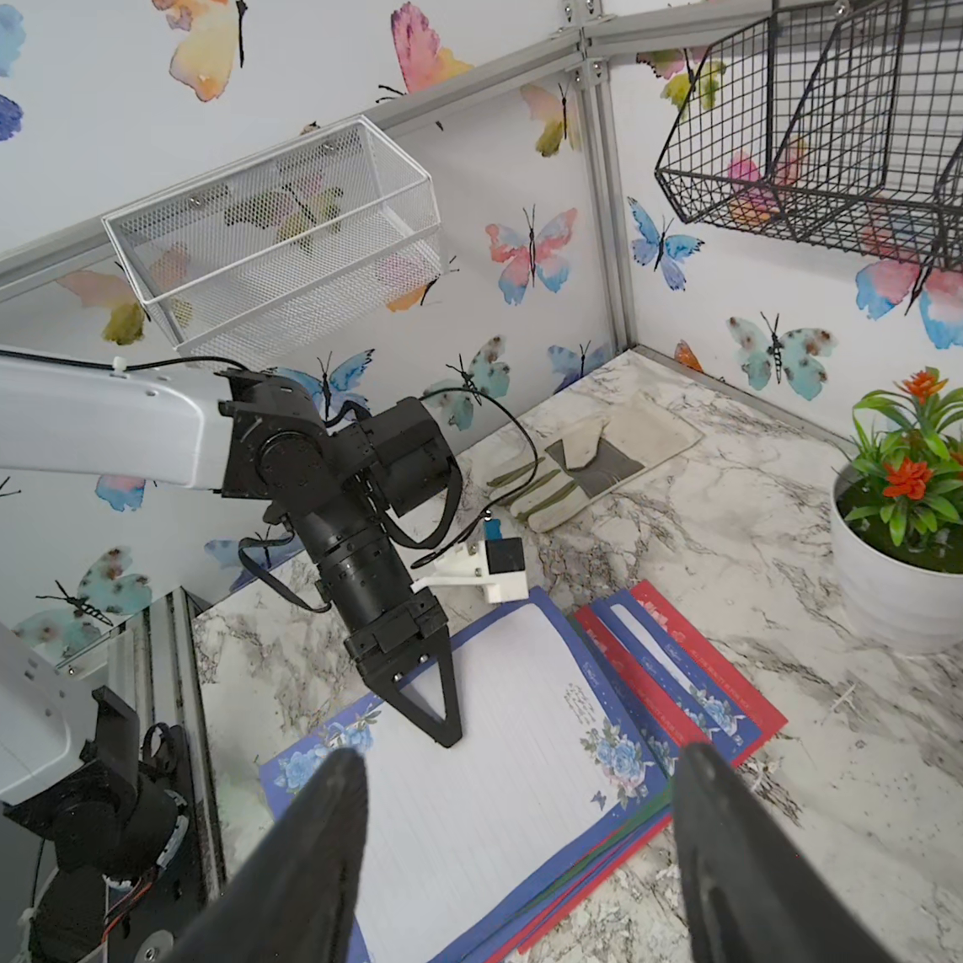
> what depth is the potted artificial plant at
(in millimeters) A rough figure will do.
About 359 mm.
> left or right for the potted artificial plant
Right.
